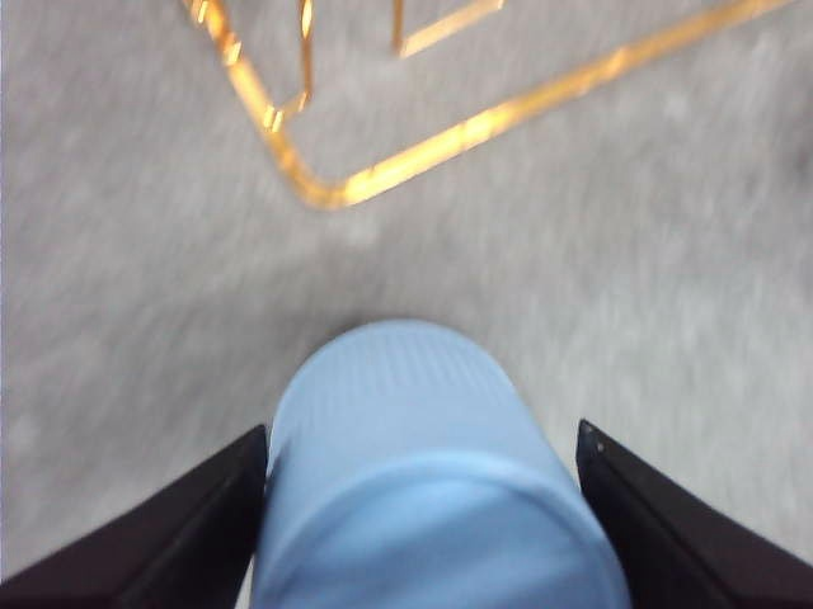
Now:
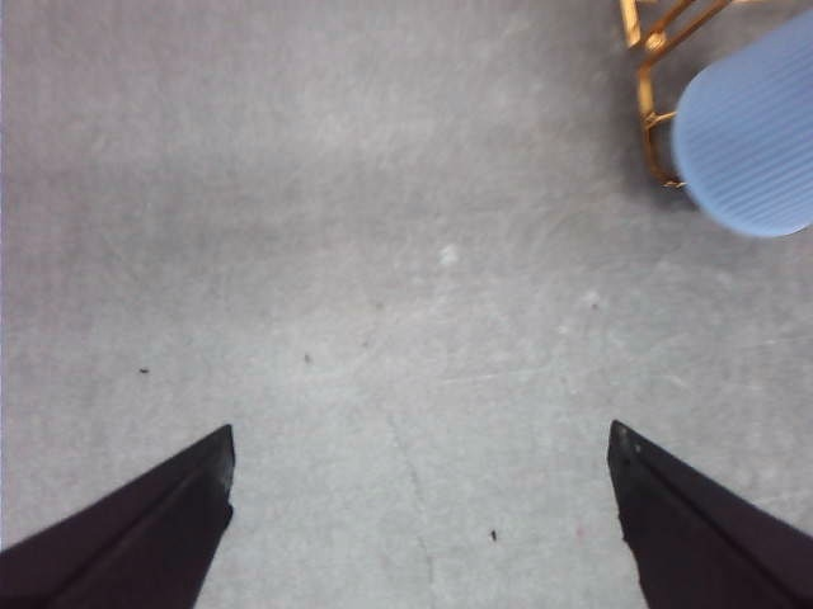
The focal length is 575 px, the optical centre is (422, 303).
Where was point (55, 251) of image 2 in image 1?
out of view
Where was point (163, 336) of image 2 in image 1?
out of view
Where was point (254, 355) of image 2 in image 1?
out of view
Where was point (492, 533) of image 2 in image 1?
out of view
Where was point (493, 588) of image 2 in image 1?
out of view
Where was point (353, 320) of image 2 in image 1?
out of view
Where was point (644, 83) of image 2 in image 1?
[241, 67]
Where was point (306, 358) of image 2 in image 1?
out of view
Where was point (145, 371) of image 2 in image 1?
out of view
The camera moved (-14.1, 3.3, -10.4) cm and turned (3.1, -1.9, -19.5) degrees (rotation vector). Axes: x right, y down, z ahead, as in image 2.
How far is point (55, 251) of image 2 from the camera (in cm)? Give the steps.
In image 1: out of view, so can't triangulate
Estimated depth: about 26.4 cm
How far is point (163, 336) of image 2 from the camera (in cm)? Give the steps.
In image 1: out of view, so can't triangulate
Estimated depth: about 26.8 cm
